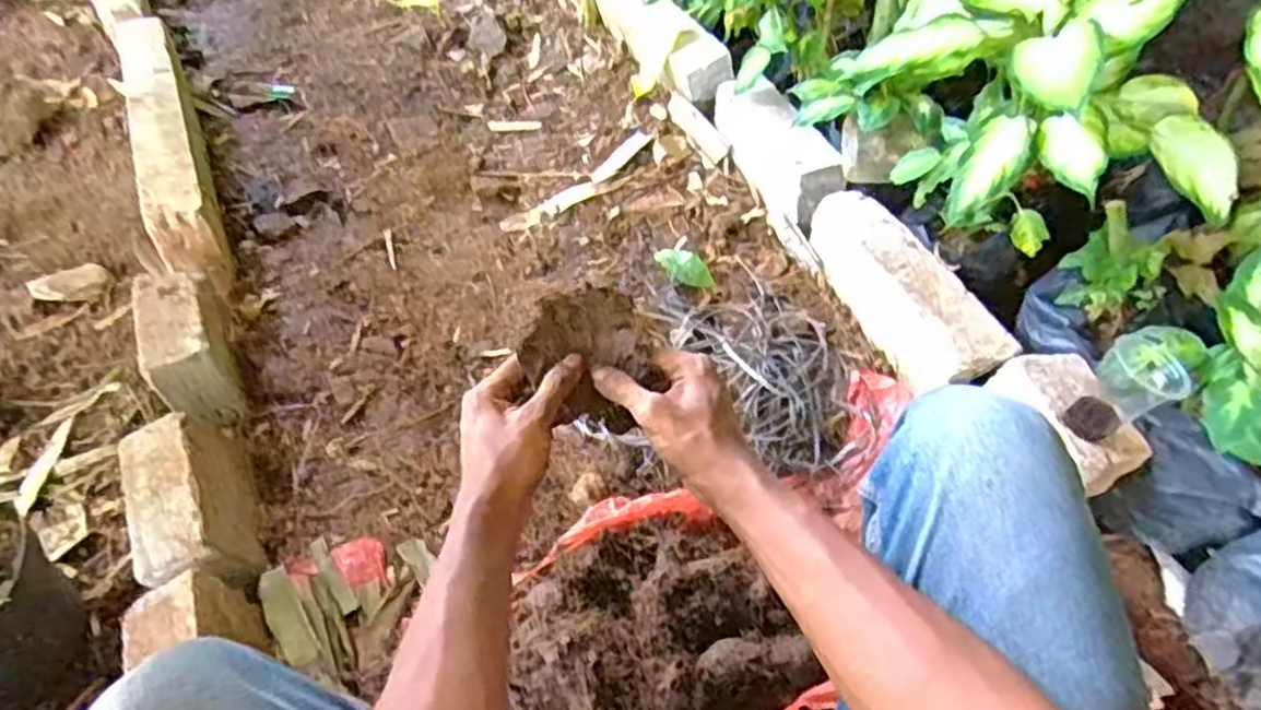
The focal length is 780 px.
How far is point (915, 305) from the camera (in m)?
0.943
